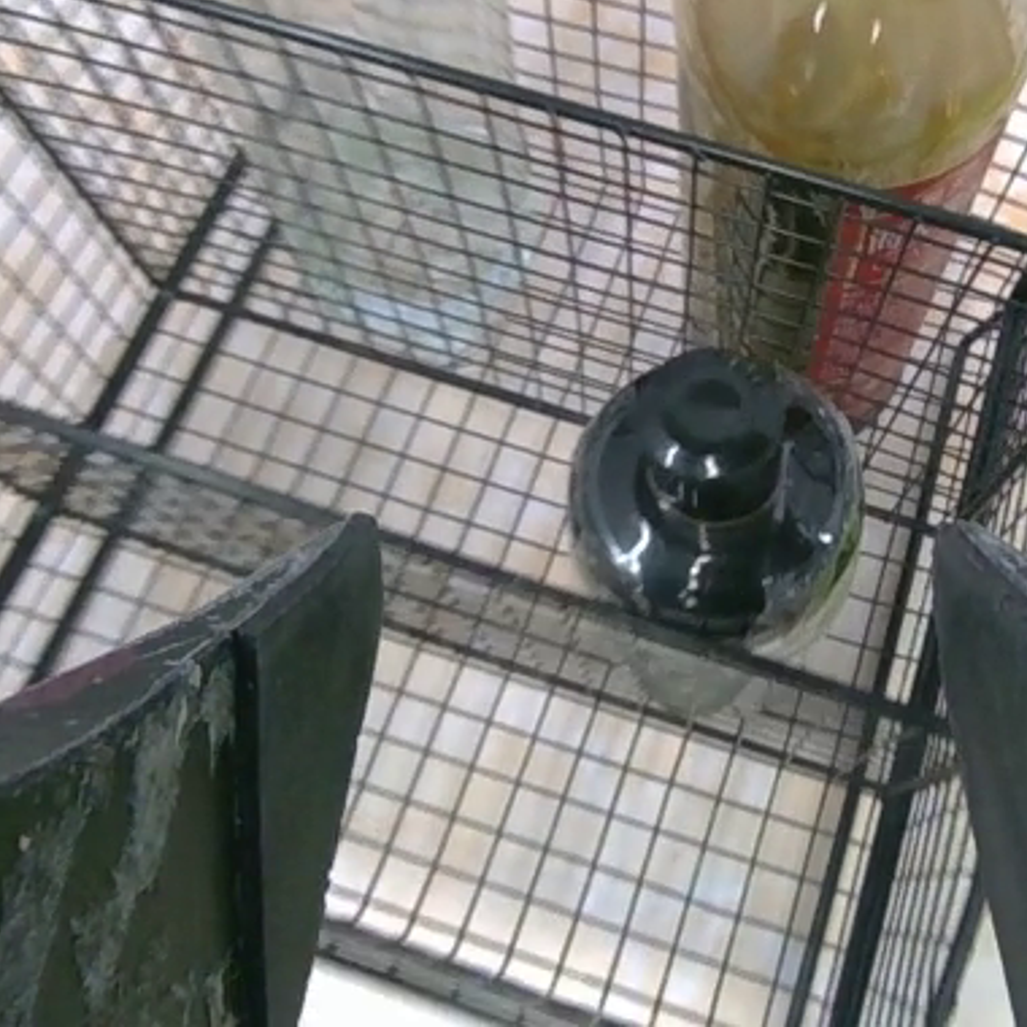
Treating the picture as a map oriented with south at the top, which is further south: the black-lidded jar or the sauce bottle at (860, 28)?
the sauce bottle
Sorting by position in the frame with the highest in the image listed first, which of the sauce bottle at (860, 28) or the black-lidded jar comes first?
the sauce bottle
